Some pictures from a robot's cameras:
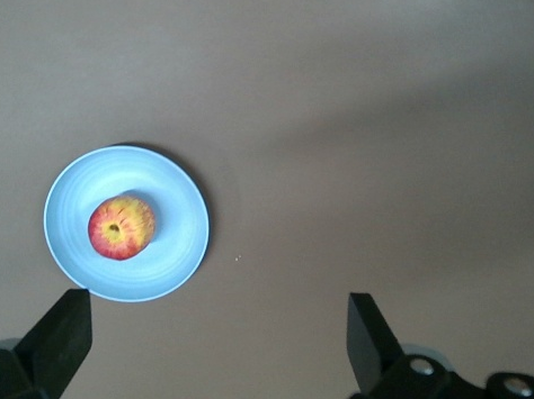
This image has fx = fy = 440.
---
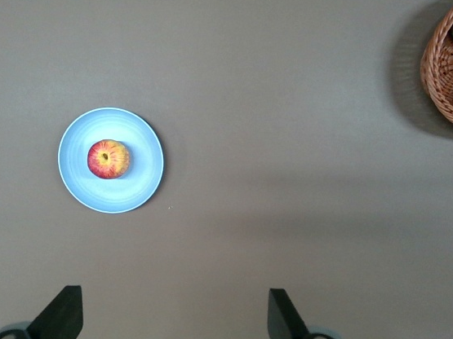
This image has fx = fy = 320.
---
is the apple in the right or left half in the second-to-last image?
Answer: left
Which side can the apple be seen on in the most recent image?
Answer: left
